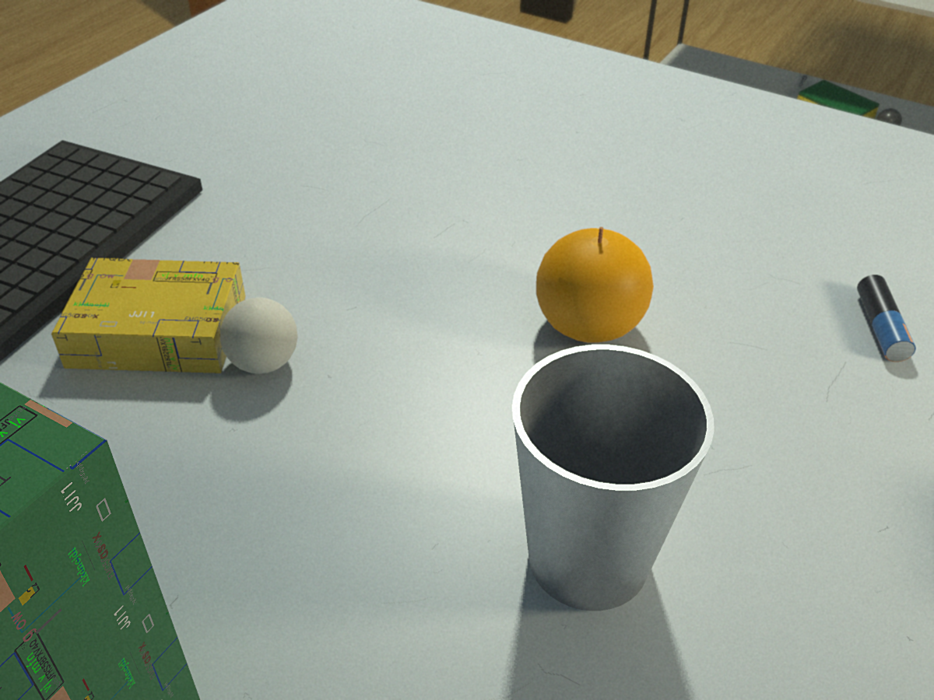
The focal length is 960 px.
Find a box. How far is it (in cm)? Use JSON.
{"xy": [149, 316], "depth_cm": 57.4}
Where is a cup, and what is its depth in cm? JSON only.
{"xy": [609, 442], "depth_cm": 47.4}
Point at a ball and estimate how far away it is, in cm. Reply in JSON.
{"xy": [258, 335], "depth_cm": 55.1}
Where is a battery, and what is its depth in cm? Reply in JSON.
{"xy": [886, 318], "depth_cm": 60.0}
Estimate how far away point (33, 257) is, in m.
0.636
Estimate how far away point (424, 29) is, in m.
0.939
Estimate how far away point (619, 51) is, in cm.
236.9
